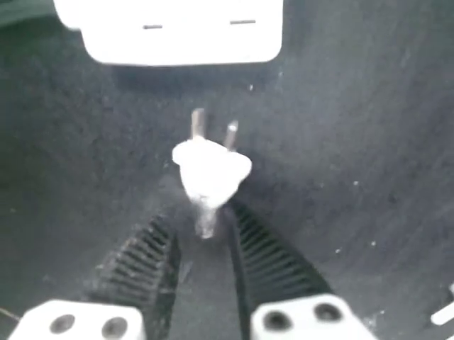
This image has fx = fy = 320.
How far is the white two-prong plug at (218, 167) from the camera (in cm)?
11.3
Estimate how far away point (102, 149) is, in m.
0.11
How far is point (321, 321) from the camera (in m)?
0.07
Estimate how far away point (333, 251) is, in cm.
12.9
